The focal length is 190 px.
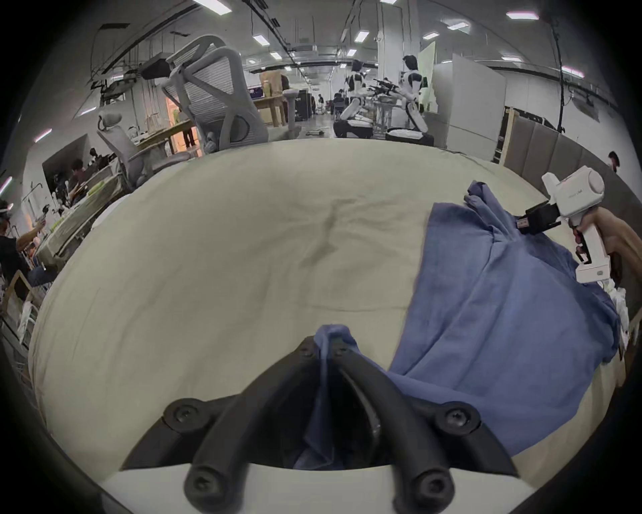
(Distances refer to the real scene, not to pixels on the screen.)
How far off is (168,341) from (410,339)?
208 mm

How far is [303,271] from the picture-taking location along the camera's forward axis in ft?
0.602

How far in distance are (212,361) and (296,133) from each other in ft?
3.801

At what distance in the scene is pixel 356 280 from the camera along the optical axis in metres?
0.174

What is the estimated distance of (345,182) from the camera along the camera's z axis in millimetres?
340

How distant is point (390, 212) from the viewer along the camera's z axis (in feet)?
0.856

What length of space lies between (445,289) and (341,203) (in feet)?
0.624

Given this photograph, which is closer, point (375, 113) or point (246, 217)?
point (246, 217)

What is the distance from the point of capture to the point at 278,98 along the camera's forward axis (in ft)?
3.818

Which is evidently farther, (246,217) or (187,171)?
(187,171)

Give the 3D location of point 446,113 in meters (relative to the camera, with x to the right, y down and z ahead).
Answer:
(1.836, -2.107, 1.857)

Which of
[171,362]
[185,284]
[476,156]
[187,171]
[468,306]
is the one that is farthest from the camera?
[476,156]

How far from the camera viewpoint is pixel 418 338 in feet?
0.418

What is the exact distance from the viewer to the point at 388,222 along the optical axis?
0.797ft

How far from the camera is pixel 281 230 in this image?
23.5cm

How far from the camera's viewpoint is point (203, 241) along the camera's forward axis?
22.7cm

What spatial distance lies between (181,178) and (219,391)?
0.671m

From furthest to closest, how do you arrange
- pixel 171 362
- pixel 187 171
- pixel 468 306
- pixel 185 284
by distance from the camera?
pixel 187 171 → pixel 185 284 → pixel 468 306 → pixel 171 362

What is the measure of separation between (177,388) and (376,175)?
1.496 feet

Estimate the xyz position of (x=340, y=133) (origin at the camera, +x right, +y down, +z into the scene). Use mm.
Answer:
(333, -2148, 2836)

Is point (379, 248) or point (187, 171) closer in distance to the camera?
point (379, 248)

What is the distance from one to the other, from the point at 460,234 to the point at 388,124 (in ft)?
12.434

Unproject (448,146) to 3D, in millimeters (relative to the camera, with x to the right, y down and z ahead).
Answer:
(1888, -1646, 2101)
